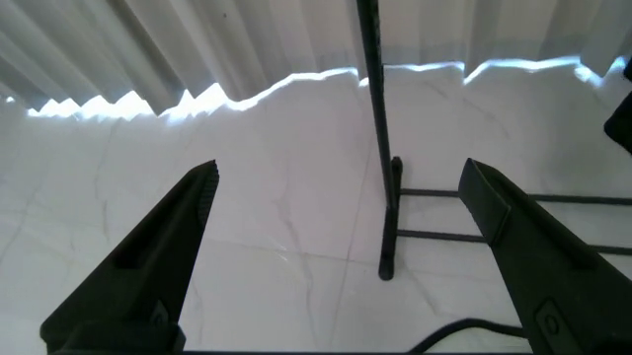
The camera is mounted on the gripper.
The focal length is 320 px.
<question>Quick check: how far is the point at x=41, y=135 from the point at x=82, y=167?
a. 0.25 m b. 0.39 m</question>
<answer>b. 0.39 m</answer>
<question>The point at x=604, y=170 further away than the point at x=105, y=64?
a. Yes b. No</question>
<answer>b. No</answer>
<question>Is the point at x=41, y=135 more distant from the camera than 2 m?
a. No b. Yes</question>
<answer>a. No</answer>
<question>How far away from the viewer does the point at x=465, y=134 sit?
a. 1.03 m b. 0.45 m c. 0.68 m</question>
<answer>a. 1.03 m</answer>
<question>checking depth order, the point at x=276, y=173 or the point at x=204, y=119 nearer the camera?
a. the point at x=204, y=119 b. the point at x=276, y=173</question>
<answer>b. the point at x=276, y=173</answer>
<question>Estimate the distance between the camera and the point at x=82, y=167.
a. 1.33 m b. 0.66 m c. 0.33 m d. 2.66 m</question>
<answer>a. 1.33 m</answer>
